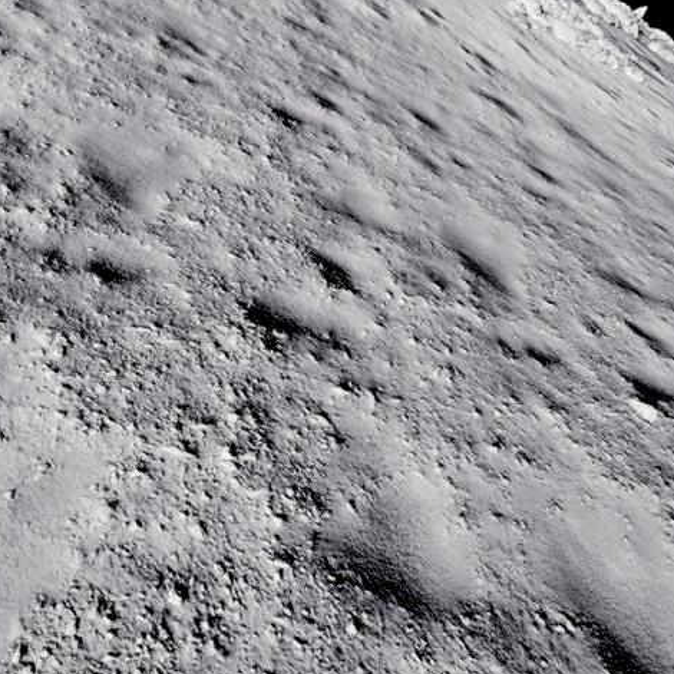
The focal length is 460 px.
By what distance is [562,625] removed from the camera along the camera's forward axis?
268cm

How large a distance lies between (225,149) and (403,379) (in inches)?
145

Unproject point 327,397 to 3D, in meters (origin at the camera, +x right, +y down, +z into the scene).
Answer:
(-0.07, 0.49, 3.53)

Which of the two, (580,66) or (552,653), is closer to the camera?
(552,653)

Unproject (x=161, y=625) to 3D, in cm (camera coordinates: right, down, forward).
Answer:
(-87, 145, 217)

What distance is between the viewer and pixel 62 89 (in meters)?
5.59

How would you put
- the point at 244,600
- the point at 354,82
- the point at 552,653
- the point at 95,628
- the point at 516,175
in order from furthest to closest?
the point at 354,82, the point at 516,175, the point at 552,653, the point at 244,600, the point at 95,628

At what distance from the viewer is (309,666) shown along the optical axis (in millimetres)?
2197

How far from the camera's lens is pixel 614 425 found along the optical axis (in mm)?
4254

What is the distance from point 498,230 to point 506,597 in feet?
16.3

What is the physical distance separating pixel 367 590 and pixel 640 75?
70.3 feet

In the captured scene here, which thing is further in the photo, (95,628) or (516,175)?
(516,175)

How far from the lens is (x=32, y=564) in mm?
2235

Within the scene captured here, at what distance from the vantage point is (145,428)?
2.94 meters

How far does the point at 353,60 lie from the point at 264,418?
8617 millimetres

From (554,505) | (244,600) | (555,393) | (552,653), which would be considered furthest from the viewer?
(555,393)

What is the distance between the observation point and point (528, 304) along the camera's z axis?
212 inches

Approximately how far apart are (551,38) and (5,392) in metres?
19.7

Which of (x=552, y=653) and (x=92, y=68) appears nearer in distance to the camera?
(x=552, y=653)

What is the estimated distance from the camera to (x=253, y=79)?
24.3 ft

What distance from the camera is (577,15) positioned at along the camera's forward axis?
1984 centimetres

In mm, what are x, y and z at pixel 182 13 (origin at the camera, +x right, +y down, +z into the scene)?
(-2554, -5324, 8374)

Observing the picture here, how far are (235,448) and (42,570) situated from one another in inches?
47.0
